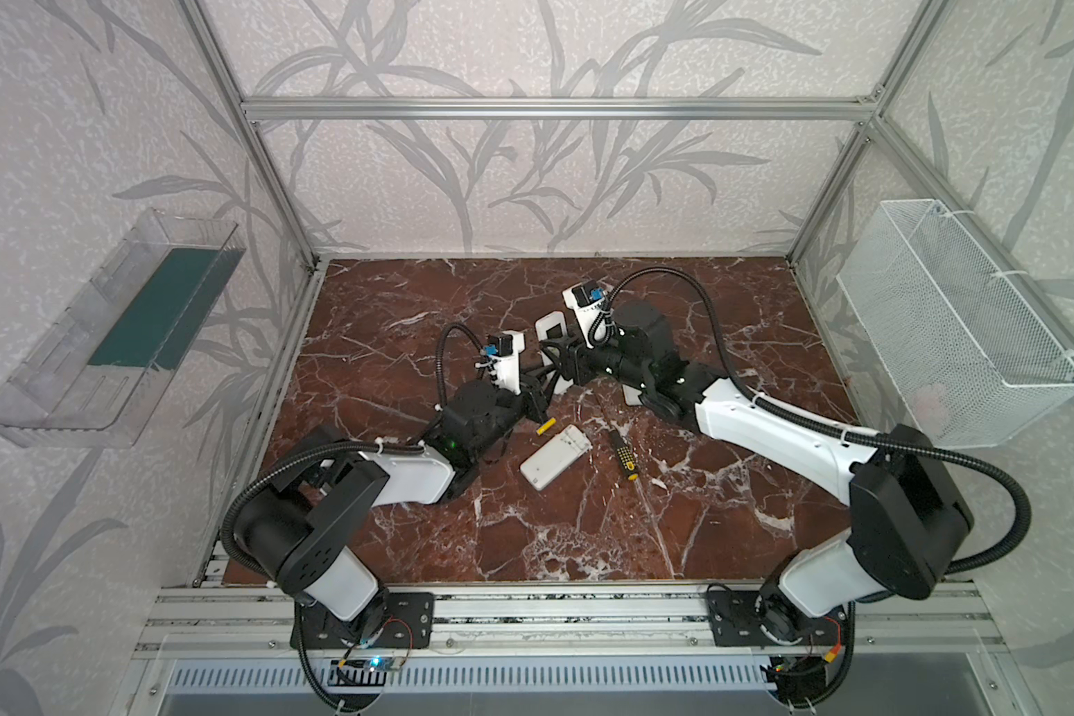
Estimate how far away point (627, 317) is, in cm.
65.6
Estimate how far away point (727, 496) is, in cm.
88.0
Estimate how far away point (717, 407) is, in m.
0.58
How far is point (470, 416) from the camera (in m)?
0.66
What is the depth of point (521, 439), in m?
0.95
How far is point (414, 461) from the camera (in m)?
0.59
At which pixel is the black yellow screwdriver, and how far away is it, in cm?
(627, 459), 89.7 cm
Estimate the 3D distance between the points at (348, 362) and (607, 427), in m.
0.55
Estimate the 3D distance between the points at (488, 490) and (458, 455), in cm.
19.8
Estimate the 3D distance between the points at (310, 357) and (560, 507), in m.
0.60
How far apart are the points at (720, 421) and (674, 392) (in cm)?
6.2
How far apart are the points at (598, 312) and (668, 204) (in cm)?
56.8
